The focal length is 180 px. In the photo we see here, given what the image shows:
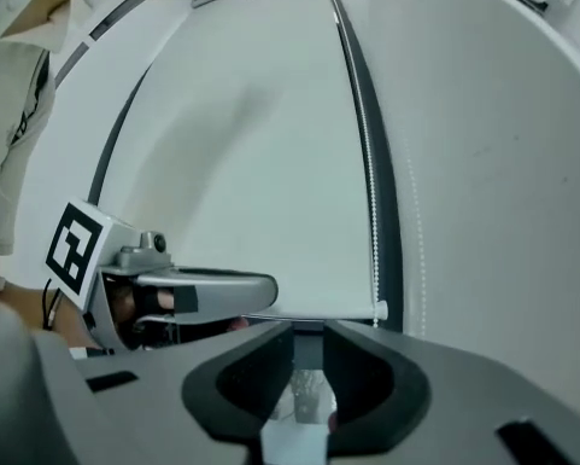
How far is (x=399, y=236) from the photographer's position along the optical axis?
0.21m

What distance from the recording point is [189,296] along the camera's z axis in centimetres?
11.6

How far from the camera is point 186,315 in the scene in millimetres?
115

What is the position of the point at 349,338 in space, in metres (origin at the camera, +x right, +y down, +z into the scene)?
(0.027, 0.050, 0.075)

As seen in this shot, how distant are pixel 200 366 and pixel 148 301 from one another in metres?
0.09

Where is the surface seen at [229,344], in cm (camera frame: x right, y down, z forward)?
(-2.7, 4.8, 7.0)

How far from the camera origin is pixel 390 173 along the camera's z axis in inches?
8.97

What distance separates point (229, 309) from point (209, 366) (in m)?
0.08

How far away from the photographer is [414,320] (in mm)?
176

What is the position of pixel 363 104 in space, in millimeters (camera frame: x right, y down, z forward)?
(121, -219, 254)

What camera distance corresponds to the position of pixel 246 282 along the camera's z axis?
0.441ft

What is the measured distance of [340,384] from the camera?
77 millimetres

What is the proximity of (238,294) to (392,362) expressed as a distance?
4.33 inches

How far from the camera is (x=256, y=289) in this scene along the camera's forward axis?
0.14m

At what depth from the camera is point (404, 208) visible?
207 mm
